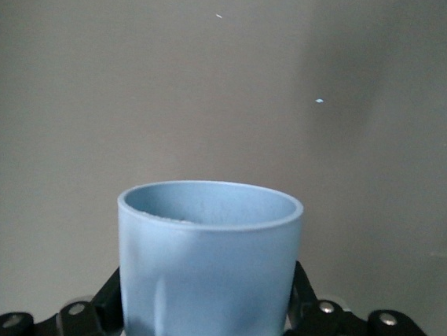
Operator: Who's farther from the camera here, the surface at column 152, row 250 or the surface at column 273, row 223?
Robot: The surface at column 273, row 223
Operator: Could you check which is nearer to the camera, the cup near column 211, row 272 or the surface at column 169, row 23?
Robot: The cup near column 211, row 272
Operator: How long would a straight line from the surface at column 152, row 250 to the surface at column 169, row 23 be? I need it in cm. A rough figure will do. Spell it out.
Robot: Thirty-four centimetres
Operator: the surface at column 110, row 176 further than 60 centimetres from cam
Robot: No
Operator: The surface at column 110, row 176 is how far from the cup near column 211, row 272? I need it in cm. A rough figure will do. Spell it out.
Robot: Thirty-seven centimetres
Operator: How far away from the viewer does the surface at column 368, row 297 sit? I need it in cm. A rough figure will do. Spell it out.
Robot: Forty-three centimetres
